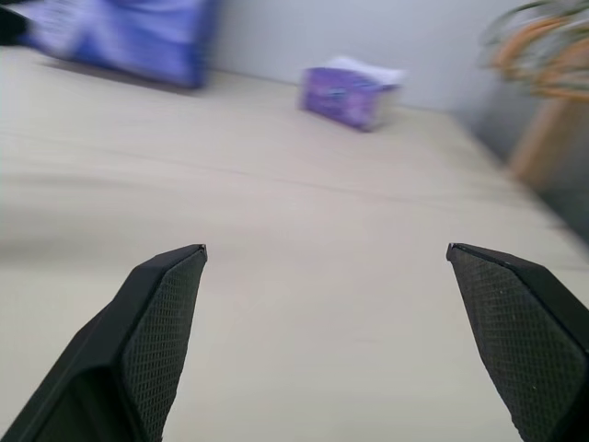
> In this picture, how far from the camera is the surface at <138, 424>?
63 millimeters.
> Which is farther out, the surface at <113, 13> or the surface at <92, 321>?
The surface at <113, 13>.
> Say the depth of the surface at <519, 313>.
72 millimeters.
> Find the distance between the surface at <138, 424> and the surface at <316, 91>.
590 millimeters.
